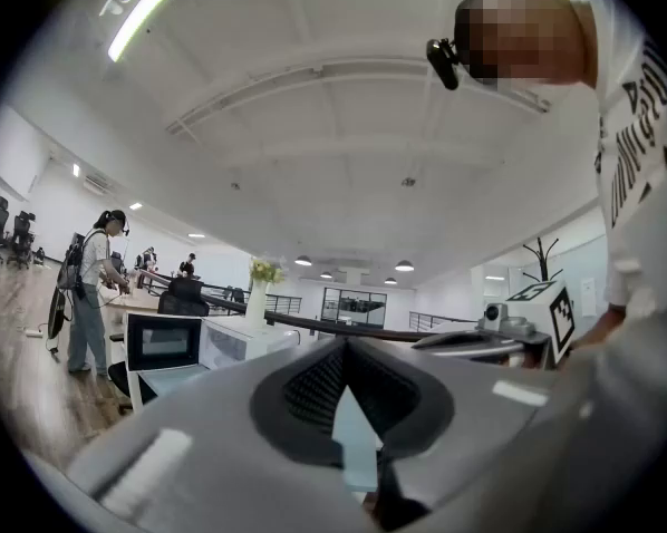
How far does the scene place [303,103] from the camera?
5.675 ft

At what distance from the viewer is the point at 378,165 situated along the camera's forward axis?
255.4 centimetres

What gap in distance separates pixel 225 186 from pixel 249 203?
28.73 inches

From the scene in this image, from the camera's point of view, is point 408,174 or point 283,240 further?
point 283,240

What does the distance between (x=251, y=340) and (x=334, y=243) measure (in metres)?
4.852

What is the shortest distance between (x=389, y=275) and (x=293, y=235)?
4084 millimetres

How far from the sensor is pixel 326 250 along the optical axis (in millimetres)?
5758

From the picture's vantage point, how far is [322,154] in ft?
8.343

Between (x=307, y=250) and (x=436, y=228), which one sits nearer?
(x=436, y=228)

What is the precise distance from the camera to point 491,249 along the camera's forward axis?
7.532ft

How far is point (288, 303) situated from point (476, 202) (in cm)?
713.3

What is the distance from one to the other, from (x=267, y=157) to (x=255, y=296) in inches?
119.53

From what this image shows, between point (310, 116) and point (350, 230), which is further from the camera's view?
point (350, 230)

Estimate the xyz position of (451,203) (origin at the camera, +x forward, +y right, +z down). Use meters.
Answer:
(2.878, 2.426, -1.288)

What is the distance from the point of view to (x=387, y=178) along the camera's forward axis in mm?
2777

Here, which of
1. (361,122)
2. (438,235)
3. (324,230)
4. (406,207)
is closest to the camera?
(361,122)

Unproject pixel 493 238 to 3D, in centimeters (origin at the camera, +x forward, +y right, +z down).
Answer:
(221.6, 280.1, -46.7)

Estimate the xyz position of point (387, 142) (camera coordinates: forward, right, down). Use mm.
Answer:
(2109, 812, -1897)

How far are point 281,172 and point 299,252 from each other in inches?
139.01

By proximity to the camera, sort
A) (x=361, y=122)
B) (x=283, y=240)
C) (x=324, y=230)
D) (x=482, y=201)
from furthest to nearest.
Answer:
1. (x=283, y=240)
2. (x=324, y=230)
3. (x=482, y=201)
4. (x=361, y=122)

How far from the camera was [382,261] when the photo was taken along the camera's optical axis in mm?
5730

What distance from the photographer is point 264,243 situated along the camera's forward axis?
488.9cm

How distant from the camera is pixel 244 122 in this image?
1.995 metres
